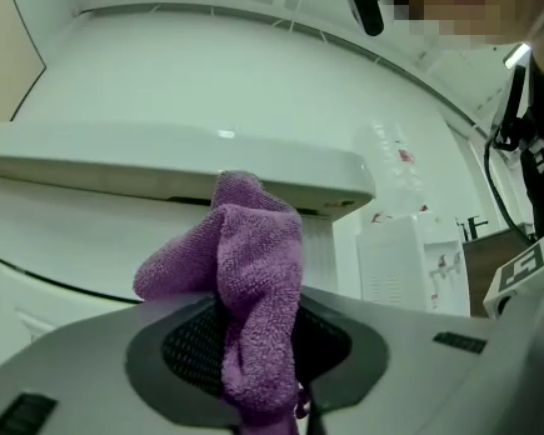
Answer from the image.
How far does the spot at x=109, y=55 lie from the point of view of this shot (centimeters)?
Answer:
It's 69.2 centimeters away.
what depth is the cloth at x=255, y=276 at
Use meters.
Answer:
Looks like 0.081 meters.
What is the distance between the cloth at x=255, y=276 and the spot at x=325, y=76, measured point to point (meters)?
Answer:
Somewhere around 1.575 meters.
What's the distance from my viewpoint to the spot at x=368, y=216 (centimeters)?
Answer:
It's about 77.0 centimeters away.
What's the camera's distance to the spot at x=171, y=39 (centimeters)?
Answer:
The spot at x=171, y=39 sits about 87.0 centimeters away.
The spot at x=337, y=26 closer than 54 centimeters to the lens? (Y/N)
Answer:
N
